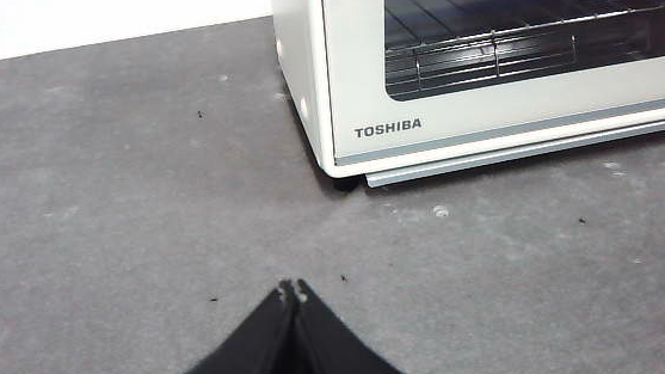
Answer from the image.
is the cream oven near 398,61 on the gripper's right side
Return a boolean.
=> True
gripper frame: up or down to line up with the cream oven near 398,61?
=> Up.
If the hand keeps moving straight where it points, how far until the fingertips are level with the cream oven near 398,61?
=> 21cm.
